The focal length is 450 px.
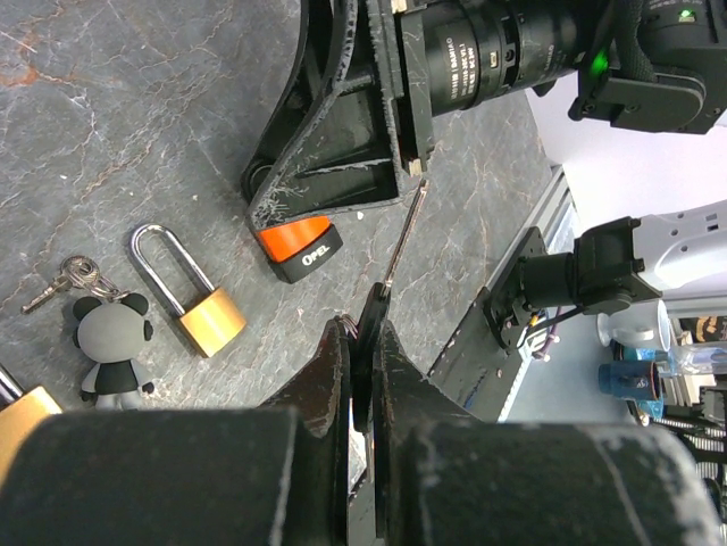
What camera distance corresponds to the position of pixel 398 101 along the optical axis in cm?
21.2

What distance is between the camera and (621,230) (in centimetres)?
44.5

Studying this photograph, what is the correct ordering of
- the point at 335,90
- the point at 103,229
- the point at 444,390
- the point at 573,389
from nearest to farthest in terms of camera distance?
1. the point at 335,90
2. the point at 103,229
3. the point at 444,390
4. the point at 573,389

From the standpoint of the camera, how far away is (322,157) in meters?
0.217

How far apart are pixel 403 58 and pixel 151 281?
161mm

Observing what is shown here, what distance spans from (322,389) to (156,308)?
168mm

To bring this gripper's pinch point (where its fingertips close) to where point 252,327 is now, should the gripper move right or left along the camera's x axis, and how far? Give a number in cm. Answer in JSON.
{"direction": "left", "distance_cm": 6.8}

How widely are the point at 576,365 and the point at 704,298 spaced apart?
14.17 inches

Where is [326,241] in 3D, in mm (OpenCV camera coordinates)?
(-28, -21, 283)

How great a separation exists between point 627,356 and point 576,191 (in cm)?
31.9

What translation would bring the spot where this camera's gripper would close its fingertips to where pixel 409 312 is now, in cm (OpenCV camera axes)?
(3.5, 1.4, 23.2)

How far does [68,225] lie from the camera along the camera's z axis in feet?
0.654

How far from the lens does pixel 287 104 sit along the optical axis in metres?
0.246

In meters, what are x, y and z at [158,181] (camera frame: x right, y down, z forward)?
(-0.112, -0.049, 0.233)

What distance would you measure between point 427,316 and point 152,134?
262mm

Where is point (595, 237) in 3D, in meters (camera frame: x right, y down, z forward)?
(0.237, -0.039, 0.464)

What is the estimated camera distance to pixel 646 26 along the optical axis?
21.7 centimetres

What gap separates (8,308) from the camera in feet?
0.590

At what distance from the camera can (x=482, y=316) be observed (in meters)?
0.473

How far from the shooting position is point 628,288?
1.443 ft

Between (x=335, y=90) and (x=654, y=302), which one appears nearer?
(x=335, y=90)

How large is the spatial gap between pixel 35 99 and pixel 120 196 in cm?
5.2

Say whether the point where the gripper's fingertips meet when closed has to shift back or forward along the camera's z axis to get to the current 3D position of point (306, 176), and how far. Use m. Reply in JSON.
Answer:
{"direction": "forward", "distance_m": 0.071}

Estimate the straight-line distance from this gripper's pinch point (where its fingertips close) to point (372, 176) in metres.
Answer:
0.108

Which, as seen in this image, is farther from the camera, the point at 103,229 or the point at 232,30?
the point at 232,30

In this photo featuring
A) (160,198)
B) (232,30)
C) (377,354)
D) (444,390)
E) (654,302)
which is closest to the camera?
(377,354)

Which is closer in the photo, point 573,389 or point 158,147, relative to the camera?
point 158,147
